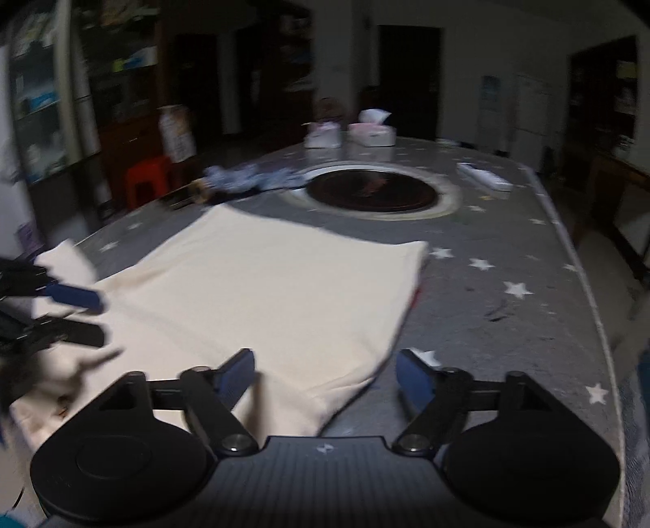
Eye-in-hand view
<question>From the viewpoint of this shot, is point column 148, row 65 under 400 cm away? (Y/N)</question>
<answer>Y</answer>
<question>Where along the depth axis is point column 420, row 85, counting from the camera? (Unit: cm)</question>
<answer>Estimated at 380.2 cm.</answer>
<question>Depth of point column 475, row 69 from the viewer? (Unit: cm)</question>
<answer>About 326.2 cm.</answer>
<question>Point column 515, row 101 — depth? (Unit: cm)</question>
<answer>Estimated at 299.7 cm.</answer>
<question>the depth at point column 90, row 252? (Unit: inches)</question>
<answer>I'd say 13.5 in.</answer>
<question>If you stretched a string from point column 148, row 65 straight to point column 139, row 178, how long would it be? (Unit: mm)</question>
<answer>~1036 mm</answer>
